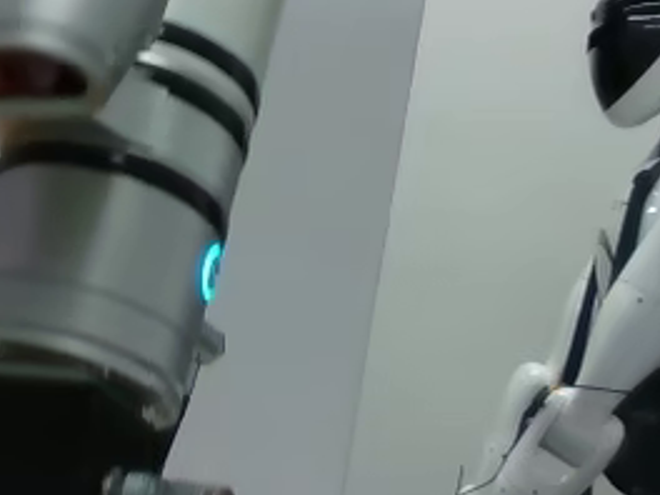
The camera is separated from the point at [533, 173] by 260.1cm.
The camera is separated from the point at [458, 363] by 260.6cm.
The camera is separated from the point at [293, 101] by 84.8cm.
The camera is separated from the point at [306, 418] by 84.2cm.
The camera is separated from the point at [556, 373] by 218.7cm.
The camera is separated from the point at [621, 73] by 215.3cm.
